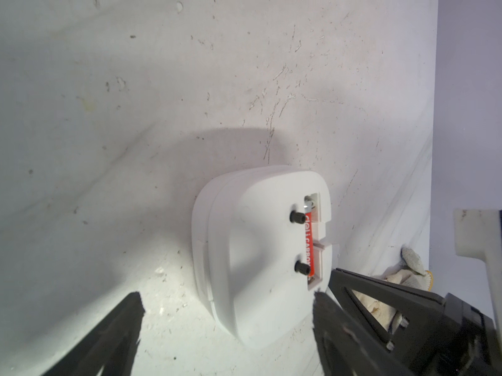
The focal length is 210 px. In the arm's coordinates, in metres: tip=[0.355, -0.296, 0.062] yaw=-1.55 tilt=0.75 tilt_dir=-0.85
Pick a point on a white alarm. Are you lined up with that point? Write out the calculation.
White alarm: pixel (259, 253)
Going straight down, the gripper lands at: (221, 297)
Gap right in the image ≈ 0.018 m
Gap up in the image ≈ 0.018 m
Image right, in the arm's axes = (cos(yaw), sin(yaw)) = (cos(-1.55), sin(-1.55)) = (0.021, -1.000)
Image up, in the arm's axes = (-sin(yaw), cos(yaw)) = (1.000, 0.021)
Move = gap right · image right + gap up · image up = 0.018 · (0.021, -1.000) + 0.018 · (1.000, 0.021) = (0.018, -0.018) m
Target = tip + move = (0.355, -0.296) + (0.018, -0.018) = (0.373, -0.314) m
Length of the move = √(0.018² + (-0.018)²) = 0.025 m
Lined up (within 0.02 m)? 0.025 ≥ 0.02, so no
